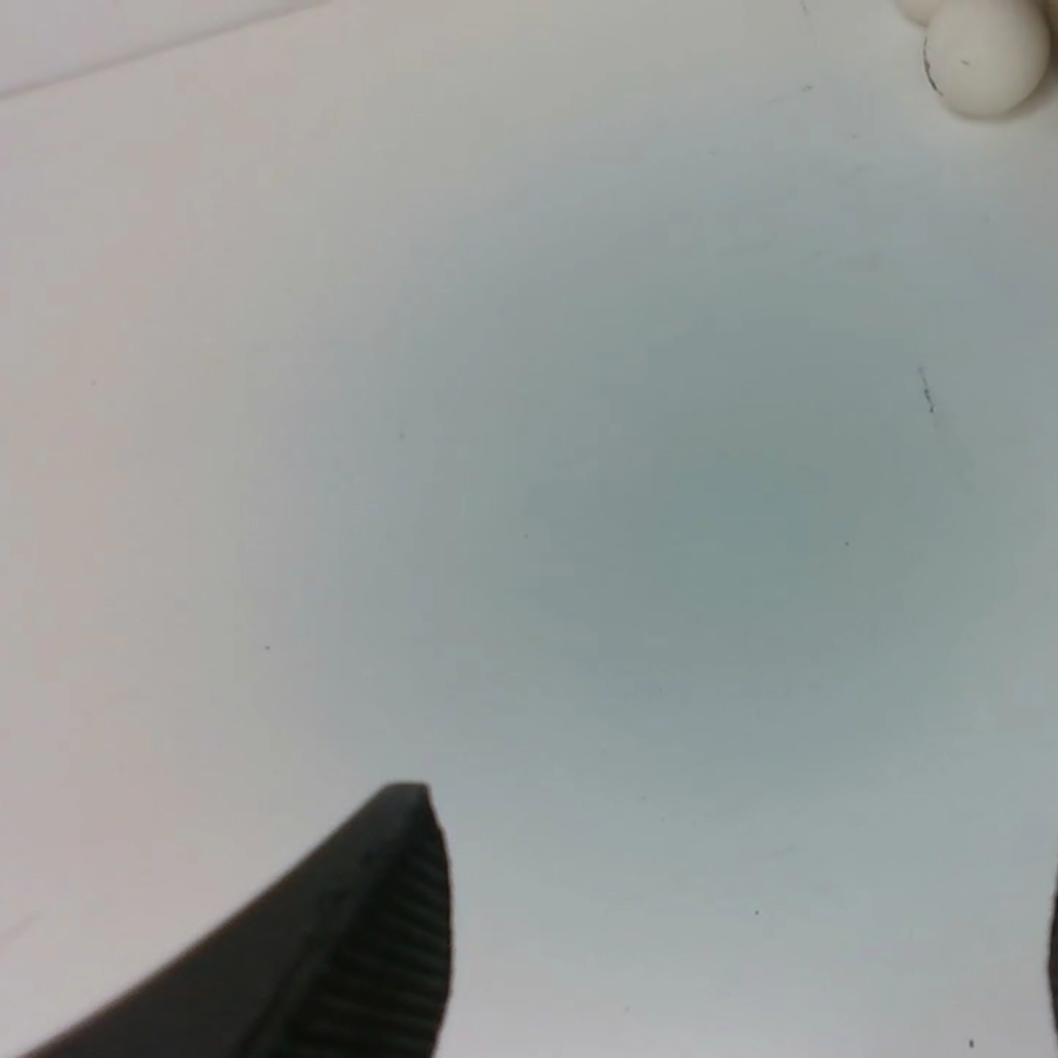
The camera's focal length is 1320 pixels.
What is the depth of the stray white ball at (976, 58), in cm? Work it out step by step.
Physical size ≈ 3.8 cm
Edges: (925, 58), (1048, 58)
Apparent size = 1048 - 925 = 123 px
Depth = focal length × physical size / apparent size = 1320 × 3.8 / 123 = 40.8 cm
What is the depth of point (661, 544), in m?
0.383
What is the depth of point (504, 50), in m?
0.495
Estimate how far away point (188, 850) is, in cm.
36.1
